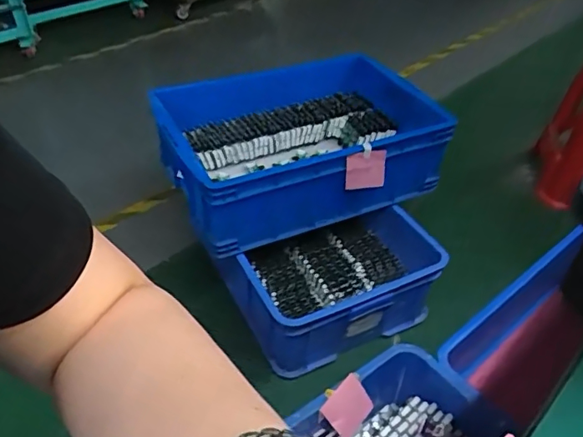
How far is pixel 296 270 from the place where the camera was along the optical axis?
48.40 inches

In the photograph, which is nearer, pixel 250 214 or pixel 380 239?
pixel 250 214

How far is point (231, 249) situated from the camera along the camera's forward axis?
1.064 metres

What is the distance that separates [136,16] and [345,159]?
75.37 inches

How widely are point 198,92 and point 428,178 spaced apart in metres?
0.644

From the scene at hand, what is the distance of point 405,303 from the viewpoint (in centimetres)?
115.4

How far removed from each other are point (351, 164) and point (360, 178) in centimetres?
4.2

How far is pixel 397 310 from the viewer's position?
115.6 cm

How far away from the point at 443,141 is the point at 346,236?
13.06 inches

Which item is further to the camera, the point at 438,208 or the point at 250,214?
the point at 438,208

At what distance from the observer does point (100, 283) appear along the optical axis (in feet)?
0.874

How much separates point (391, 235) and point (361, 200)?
15.9 centimetres

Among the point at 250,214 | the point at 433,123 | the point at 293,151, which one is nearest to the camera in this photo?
the point at 250,214

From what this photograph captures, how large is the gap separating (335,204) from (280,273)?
0.670 feet

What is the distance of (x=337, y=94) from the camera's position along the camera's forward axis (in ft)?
4.852

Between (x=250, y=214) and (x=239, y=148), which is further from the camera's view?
(x=239, y=148)

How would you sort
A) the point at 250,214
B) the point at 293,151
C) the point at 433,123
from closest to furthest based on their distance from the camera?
the point at 250,214
the point at 433,123
the point at 293,151

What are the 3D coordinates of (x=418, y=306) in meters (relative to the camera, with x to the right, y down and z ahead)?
(0.295, 0.205, 1.206)

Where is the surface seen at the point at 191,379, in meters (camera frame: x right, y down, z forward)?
(-0.048, 0.077, 0.248)

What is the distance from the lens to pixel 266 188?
105.5 cm

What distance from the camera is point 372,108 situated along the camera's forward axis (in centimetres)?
153.0

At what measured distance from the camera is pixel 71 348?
251 mm

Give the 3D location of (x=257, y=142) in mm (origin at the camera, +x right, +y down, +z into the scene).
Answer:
(-87, -197, 1332)
